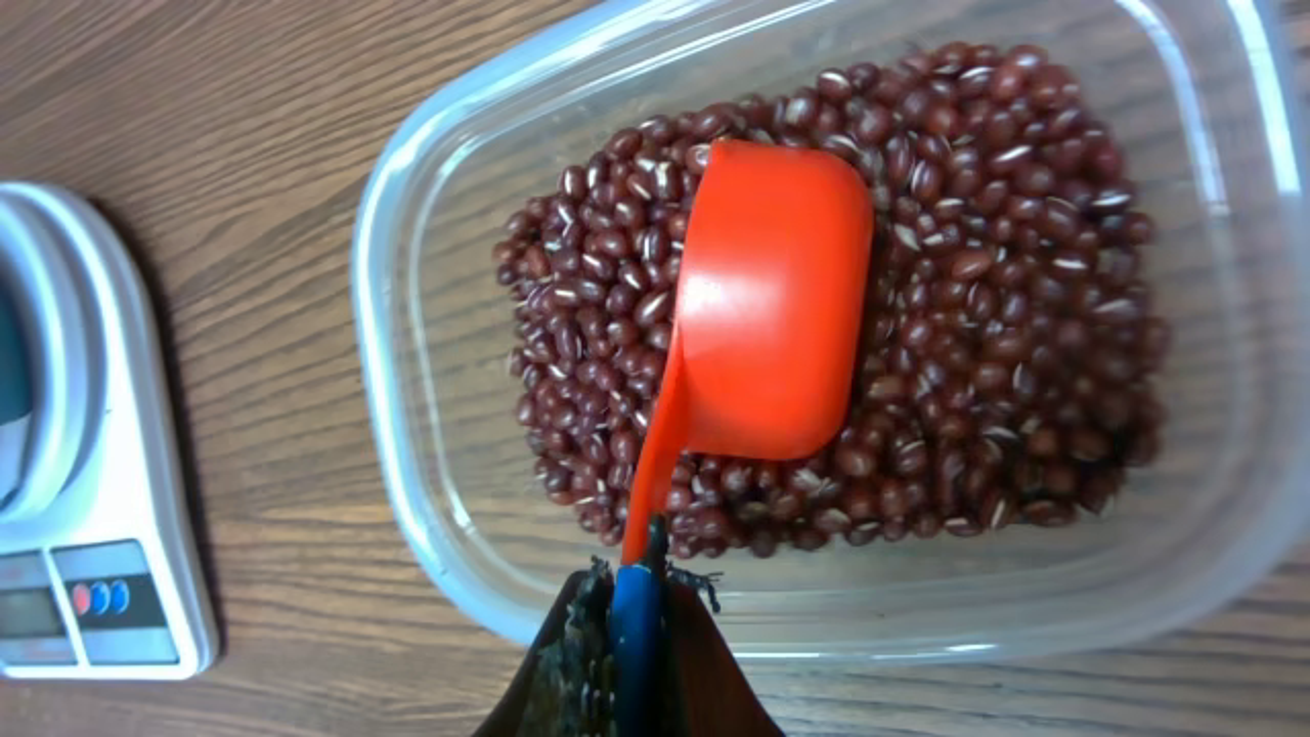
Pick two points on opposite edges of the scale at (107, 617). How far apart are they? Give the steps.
True size ≈ 19.6 cm
Opposite edges: (109, 226), (109, 678)
Apparent size = 678 − 226 = 452 px
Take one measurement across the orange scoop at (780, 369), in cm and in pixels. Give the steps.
True size ≈ 3.1 cm
Opposite edges: (671, 346), (849, 384)
Apparent size = √((849 − 671)² + (384 − 346)²) = 182 px
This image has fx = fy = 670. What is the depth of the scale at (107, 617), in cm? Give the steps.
Distance = focal length × true size ÷ apparent size = 670 × 19.6 ÷ 452 = 29.1 cm
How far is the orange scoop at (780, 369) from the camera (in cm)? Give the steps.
Distance = focal length × true size ÷ apparent size = 670 × 3.1 ÷ 182 = 11.4 cm
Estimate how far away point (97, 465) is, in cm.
26.8
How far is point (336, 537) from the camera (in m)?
0.25
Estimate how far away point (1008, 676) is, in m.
0.16
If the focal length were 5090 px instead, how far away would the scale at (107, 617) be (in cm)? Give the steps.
Distance = focal length × true size ÷ apparent size = 5090 × 19.6 ÷ 452 = 220.7 cm
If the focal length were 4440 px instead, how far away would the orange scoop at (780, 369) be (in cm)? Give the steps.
Distance = focal length × true size ÷ apparent size = 4440 × 3.1 ÷ 182 = 75.6 cm
